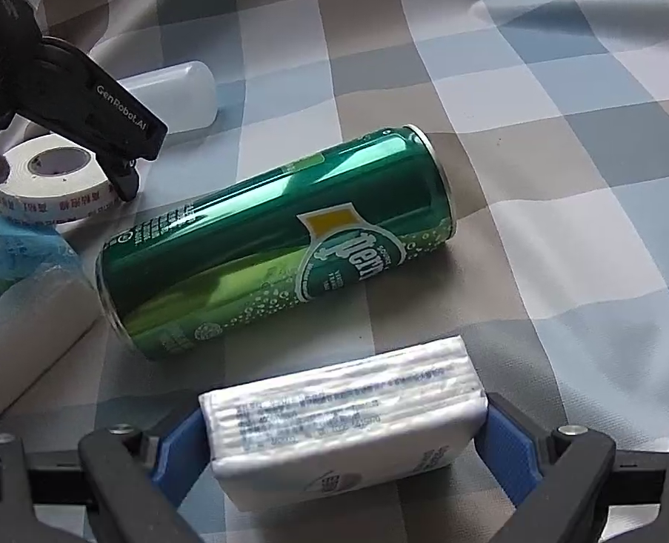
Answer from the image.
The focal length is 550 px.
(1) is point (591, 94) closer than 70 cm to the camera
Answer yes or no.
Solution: Yes.
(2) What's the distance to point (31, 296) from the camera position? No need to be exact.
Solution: About 23 cm from the camera.
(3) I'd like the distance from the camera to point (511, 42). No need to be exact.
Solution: It's 35 cm away.
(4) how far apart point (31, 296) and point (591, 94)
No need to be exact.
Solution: I get 32 cm.
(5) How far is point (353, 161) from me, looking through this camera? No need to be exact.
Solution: I'd say 21 cm.
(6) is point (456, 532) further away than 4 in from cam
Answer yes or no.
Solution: Yes.
